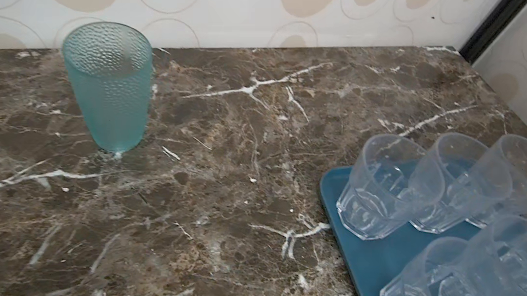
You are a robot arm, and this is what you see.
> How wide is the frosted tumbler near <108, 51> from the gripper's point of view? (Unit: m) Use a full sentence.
A gripper closing on the frosted tumbler near <108, 51> needs an opening of about 0.074m.
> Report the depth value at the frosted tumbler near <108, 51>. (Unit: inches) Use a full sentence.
Along the camera's viewing axis, the frosted tumbler near <108, 51> is 13.4in out.
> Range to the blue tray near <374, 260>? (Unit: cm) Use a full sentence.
Seen from the camera, the blue tray near <374, 260> lies at a depth of 36.5cm.
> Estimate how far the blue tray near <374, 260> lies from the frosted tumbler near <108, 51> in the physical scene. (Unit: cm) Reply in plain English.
Straight-line distance, the frosted tumbler near <108, 51> to the blue tray near <374, 260>: 35.6cm.
